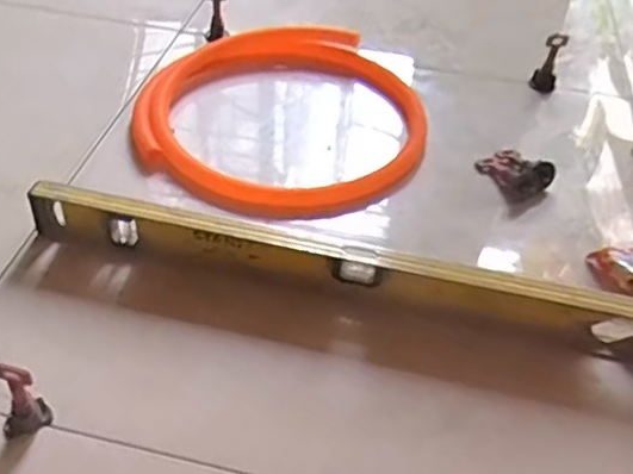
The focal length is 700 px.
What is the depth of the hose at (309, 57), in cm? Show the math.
Opposite edges: (129, 126), (427, 126)
Actual size ≈ 34.3 cm
Apparent size = 427 − 129 = 298 px
Depth = focal length × actual size ÷ apparent size = 700 × 34.3 ÷ 298 = 80.6 cm
